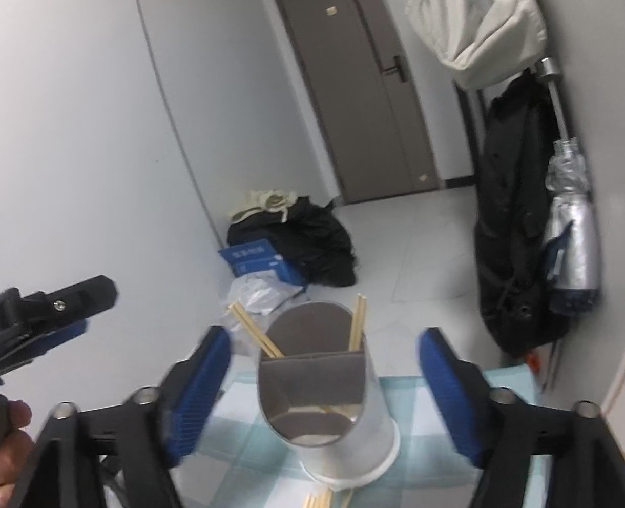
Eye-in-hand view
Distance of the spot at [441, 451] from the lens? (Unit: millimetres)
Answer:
Around 270 mm
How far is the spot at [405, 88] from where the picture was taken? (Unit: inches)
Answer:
Around 80.9 in
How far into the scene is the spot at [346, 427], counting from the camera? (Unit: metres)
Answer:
Around 0.234 m
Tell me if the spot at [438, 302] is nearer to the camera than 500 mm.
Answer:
No
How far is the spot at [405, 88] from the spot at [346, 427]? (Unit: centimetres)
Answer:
Around 237.7 cm
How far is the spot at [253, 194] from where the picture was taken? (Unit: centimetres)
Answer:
Around 163.7 cm
